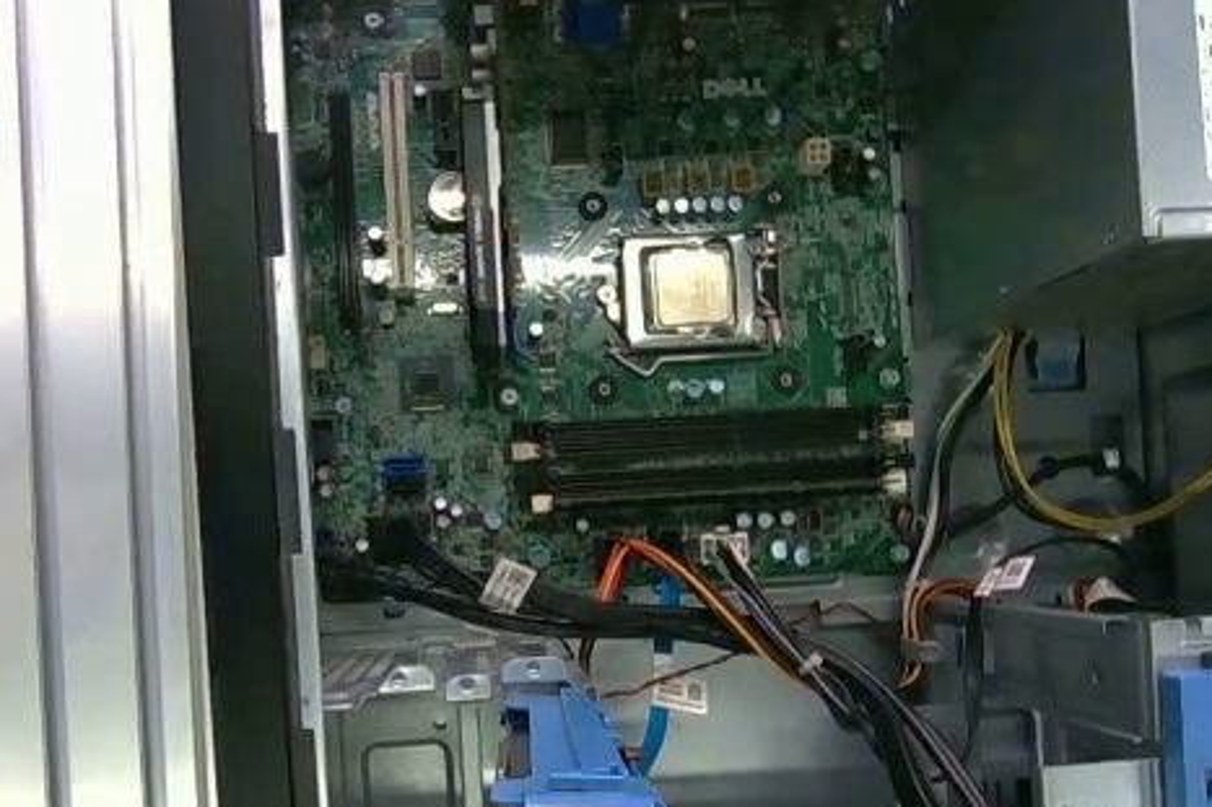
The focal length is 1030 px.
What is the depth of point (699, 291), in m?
0.422
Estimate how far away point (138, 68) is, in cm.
43.6
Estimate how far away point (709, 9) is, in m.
0.427
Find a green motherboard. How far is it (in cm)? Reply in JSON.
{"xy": [683, 367], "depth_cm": 42.6}
